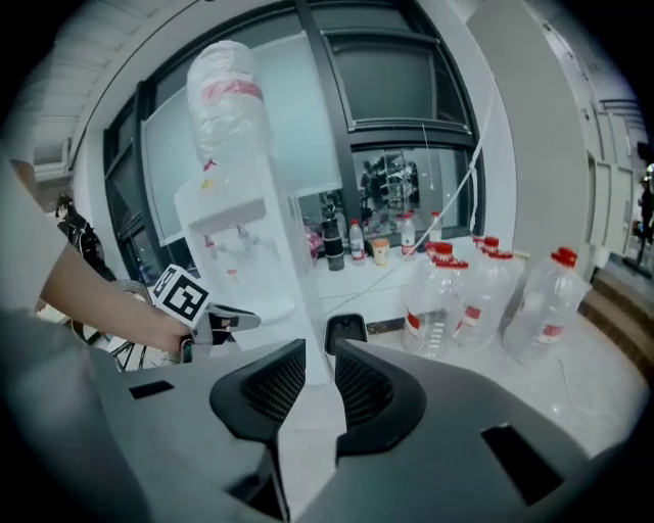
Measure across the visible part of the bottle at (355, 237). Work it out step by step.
Physical size ≈ 22.5 cm
Opposite edges: (354, 218), (358, 264)
Size in pixels = √((358 - 354)² + (264 - 218)²) = 46 px
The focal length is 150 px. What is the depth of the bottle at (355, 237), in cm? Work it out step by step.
Distance from the camera = focal length × physical size / size in pixels = 150 × 22.5 / 46 = 73.4 cm
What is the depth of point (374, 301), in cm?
72.0
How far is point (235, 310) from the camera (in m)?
0.294
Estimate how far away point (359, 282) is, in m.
0.713
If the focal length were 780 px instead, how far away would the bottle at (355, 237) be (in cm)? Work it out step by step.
Distance from the camera = focal length × physical size / size in pixels = 780 × 22.5 / 46 = 381.5 cm
